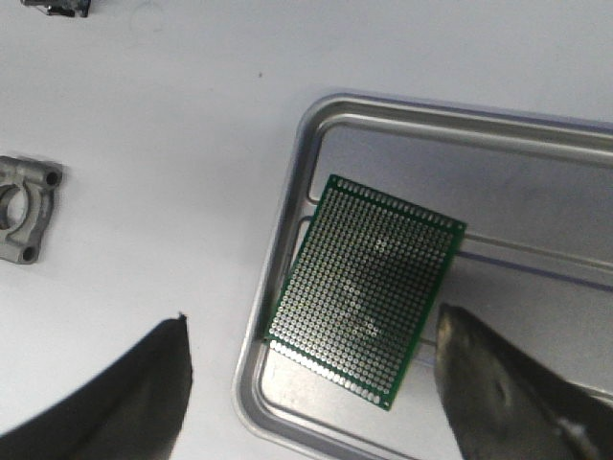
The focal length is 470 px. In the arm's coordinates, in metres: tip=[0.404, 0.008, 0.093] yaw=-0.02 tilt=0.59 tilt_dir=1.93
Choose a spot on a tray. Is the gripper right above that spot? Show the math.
Tray: at (529, 181)
Going straight down, the gripper lands at: (363, 329)
Gap right in the picture ≈ 0.069 m
Gap up in the picture ≈ 0.056 m
Picture right, in the arm's axes = (cos(yaw), sin(yaw)) = (cos(-0.02), sin(-0.02)) = (1.000, -0.020)
Picture up, in the arm's axes = (-sin(yaw), cos(yaw)) = (0.020, 1.000)
Move = gap right × picture right + gap up × picture up = 0.069 × (1.000, -0.020) + 0.056 × (0.020, 1.000) = (0.070, 0.055) m
Target = tip + move = (0.404, 0.008) + (0.070, 0.055) = (0.474, 0.063) m
Length of the move = √(0.070² + 0.055²) = 0.089 m
Lined up (within 0.02 m)? 0.089 ≥ 0.02, so no
